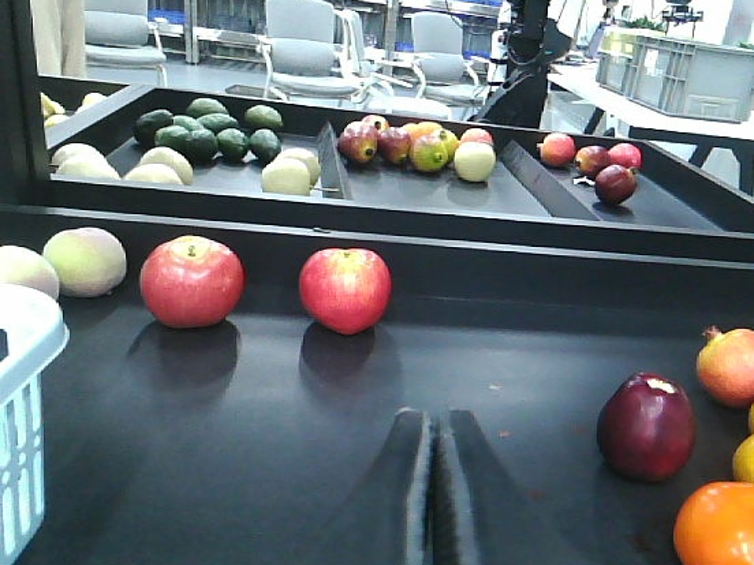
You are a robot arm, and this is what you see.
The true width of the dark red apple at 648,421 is 3.0in.
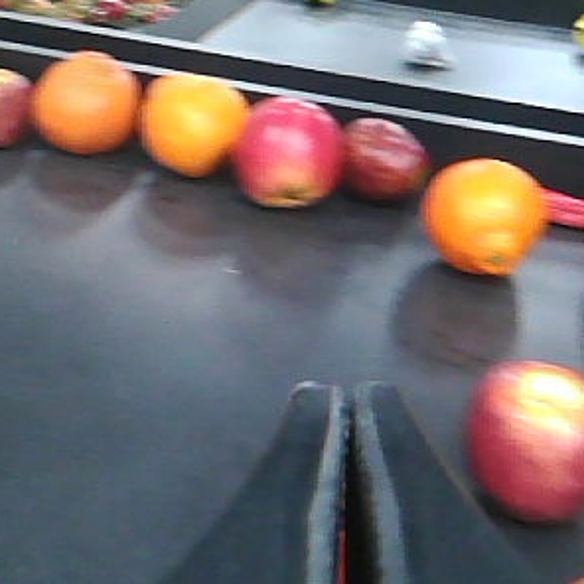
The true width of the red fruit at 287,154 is 3.7in.
